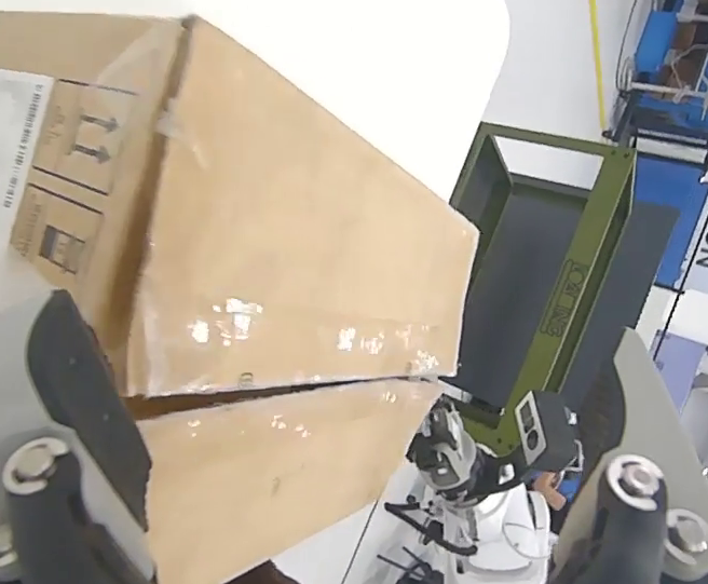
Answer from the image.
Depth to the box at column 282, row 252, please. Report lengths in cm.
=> 20.5 centimetres.
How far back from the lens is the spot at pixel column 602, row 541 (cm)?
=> 7.4 centimetres.
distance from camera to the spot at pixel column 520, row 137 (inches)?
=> 44.8 inches.
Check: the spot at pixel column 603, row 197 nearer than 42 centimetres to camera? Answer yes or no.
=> No.
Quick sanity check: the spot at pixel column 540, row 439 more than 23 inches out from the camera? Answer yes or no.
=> No.
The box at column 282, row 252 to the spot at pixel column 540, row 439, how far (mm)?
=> 330 millimetres.
